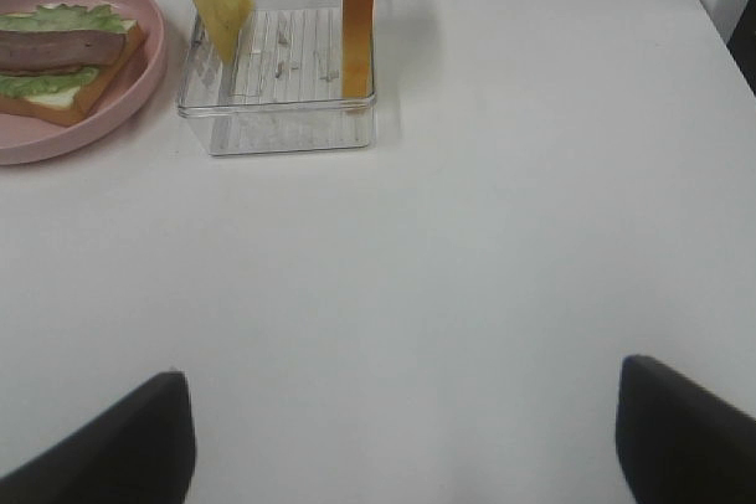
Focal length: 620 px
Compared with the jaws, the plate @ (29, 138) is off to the left.
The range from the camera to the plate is 45.2 centimeters.
